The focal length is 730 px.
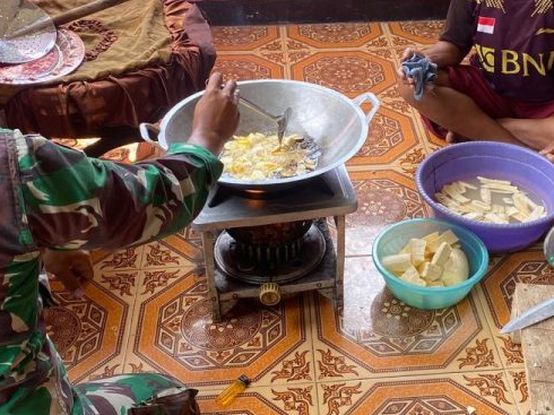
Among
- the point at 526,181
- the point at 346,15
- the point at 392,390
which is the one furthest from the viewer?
the point at 346,15

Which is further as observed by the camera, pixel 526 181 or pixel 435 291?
pixel 526 181

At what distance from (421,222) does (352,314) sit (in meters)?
0.39

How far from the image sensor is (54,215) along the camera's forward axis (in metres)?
1.24

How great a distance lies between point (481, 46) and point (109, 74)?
140 centimetres

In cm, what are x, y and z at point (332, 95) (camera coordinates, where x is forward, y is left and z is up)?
(220, -17, 34)

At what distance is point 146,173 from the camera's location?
4.60 feet

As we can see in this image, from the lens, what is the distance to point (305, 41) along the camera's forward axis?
12.8 ft

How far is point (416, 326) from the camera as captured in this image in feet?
7.46

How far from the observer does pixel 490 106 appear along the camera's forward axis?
2838 mm

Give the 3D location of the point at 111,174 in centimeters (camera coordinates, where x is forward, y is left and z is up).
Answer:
(132, 29, 6)

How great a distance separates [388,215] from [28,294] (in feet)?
5.34

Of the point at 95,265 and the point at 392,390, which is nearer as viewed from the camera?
the point at 392,390

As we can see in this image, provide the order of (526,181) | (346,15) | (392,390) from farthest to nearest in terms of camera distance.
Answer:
(346,15), (526,181), (392,390)

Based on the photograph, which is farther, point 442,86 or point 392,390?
point 442,86

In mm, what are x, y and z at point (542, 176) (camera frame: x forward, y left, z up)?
(2527, -952, 109)

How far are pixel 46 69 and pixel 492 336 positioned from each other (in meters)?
1.74

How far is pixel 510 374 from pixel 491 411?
148 mm

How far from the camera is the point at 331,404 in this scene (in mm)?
2066

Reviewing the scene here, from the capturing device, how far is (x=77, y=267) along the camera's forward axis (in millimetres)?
2509

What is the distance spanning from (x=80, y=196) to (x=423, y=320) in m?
1.35

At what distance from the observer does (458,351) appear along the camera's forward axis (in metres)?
2.19

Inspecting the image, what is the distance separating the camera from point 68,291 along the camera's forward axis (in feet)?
8.25
